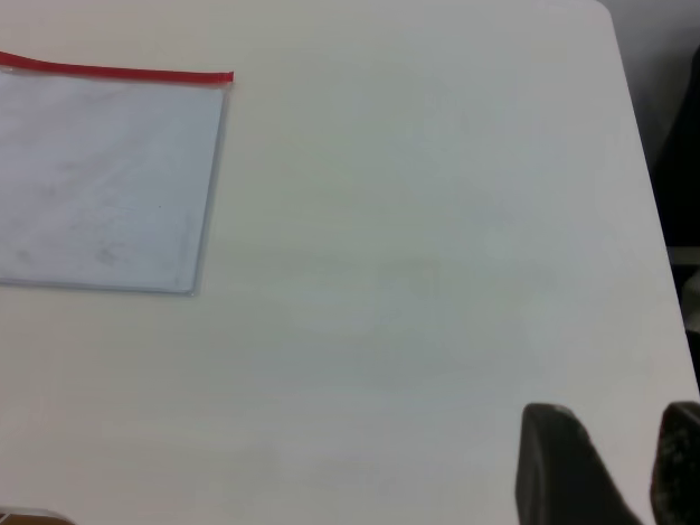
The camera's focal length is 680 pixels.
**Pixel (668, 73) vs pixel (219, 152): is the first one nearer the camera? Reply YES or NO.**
NO

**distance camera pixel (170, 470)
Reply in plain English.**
17.7 in from the camera.

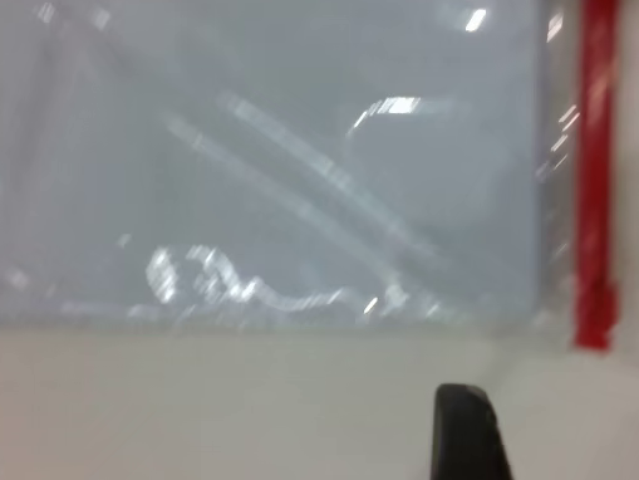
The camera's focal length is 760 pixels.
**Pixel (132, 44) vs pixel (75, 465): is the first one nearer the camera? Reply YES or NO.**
YES

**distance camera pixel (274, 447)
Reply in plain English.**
10.0 in from the camera.

